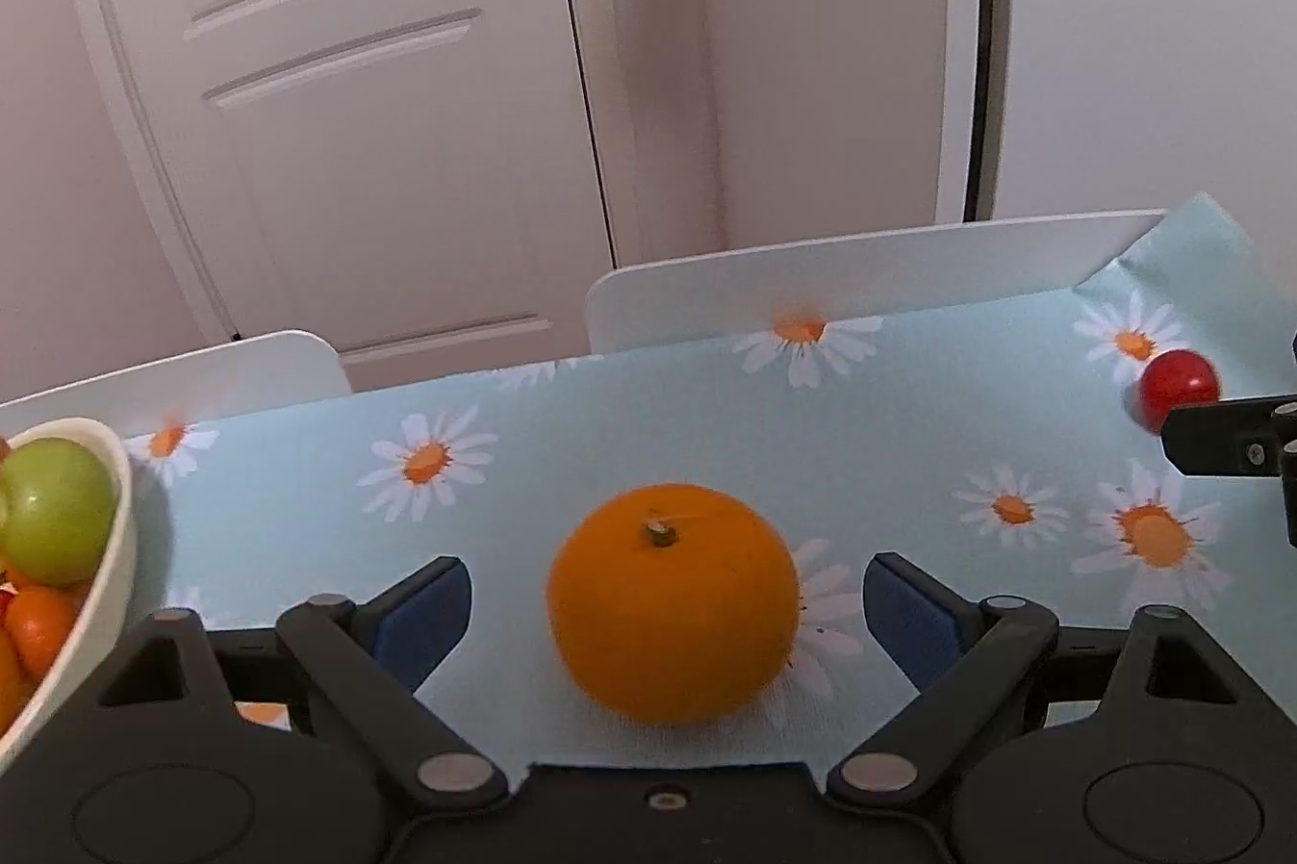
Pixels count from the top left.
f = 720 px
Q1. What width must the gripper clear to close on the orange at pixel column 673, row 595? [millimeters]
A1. 58 millimeters

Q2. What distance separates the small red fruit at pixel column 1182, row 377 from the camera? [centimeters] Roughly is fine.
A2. 21 centimeters

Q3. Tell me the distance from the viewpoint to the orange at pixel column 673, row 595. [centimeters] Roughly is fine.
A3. 15 centimeters

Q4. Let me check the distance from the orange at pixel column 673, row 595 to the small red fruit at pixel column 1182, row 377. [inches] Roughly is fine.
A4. 8 inches

